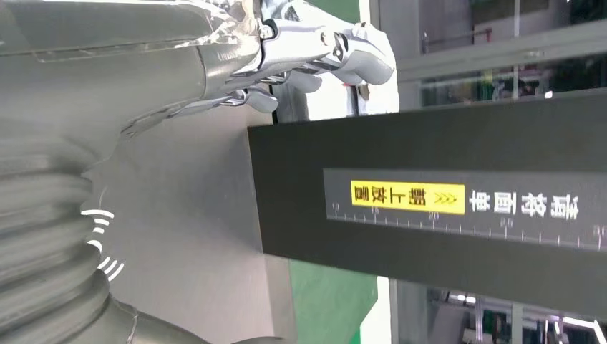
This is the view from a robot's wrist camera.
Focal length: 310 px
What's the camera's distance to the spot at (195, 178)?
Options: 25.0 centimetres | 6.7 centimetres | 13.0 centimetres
25.0 centimetres
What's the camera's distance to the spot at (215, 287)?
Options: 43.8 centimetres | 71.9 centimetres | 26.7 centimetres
26.7 centimetres
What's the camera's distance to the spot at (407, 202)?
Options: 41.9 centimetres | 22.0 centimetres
22.0 centimetres
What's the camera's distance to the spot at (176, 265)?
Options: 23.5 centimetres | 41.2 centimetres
23.5 centimetres
